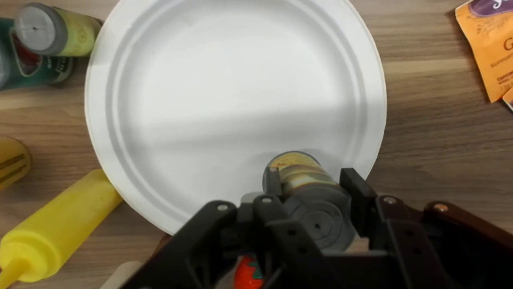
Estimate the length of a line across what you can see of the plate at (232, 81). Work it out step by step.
Real size ≈ 21.8 cm
Edges: (86, 117), (385, 117)
Size in pixels = 385 - 86 = 299 px
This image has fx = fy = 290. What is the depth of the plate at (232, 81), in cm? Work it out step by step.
Depth = focal length × real size / size in pixels = 290 × 21.8 / 299 = 21.1 cm
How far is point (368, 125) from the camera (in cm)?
21.4
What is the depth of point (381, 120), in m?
0.212
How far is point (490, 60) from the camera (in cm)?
20.9
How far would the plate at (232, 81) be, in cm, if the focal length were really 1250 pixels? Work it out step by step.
Depth = focal length × real size / size in pixels = 1250 × 21.8 / 299 = 91.1 cm
